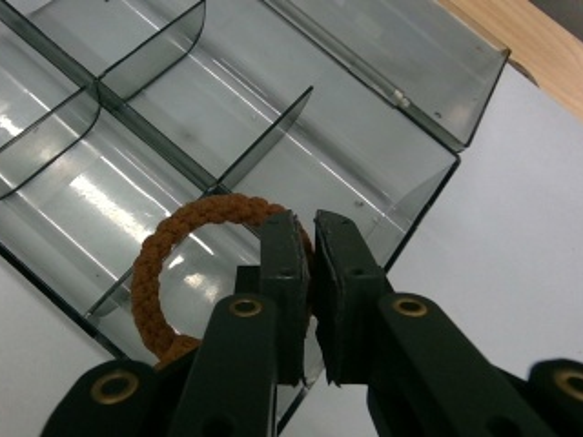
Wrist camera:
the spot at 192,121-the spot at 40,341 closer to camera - the spot at 40,341
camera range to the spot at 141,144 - 157 millimetres
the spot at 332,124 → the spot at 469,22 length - 156 millimetres
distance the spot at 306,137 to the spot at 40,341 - 131 millimetres
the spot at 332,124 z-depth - 181 millimetres
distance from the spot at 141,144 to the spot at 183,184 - 24 millimetres
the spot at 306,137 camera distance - 180 millimetres
